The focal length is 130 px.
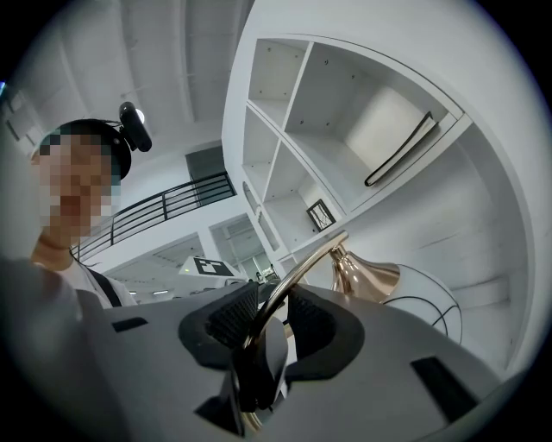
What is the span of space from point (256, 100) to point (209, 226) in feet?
7.49

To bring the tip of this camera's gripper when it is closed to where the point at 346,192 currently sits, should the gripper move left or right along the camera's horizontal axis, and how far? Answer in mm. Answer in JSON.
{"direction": "right", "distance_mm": 184}

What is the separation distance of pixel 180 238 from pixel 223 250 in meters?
1.59

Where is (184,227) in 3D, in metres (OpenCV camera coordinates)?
(-1.725, 0.145, 2.172)

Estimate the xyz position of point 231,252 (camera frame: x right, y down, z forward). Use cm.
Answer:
(-133.2, 99.6, 379.4)

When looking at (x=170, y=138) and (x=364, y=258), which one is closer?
(x=364, y=258)

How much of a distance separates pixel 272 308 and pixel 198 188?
3534 mm

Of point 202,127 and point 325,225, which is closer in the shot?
point 325,225

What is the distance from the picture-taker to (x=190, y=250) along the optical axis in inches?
128.13

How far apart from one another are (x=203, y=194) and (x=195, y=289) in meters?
3.33

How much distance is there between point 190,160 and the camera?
347.8 centimetres

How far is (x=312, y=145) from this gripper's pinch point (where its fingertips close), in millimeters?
395

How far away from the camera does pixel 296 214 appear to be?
74.8 centimetres

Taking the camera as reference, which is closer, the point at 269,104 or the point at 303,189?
the point at 269,104

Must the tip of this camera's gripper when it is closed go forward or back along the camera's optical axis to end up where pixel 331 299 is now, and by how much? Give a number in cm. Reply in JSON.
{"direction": "back", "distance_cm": 3.5}

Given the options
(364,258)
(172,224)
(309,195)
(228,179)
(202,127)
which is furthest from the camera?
(202,127)

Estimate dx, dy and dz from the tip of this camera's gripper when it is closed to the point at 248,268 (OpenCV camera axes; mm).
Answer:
(-895, 1621, 4129)

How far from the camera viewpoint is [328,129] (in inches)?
16.57

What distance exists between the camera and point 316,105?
0.31 m

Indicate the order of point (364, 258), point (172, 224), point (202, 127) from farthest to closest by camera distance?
point (202, 127), point (172, 224), point (364, 258)

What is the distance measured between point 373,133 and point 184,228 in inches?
109.77

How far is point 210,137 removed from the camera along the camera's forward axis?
11.889 feet

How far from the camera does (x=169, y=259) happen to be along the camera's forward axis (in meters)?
3.05

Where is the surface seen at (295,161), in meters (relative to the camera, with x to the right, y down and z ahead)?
(0.087, -0.255, 0.532)

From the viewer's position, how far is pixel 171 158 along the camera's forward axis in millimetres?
3129

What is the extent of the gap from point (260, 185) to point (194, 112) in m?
4.57

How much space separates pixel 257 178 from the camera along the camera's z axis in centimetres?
80.9
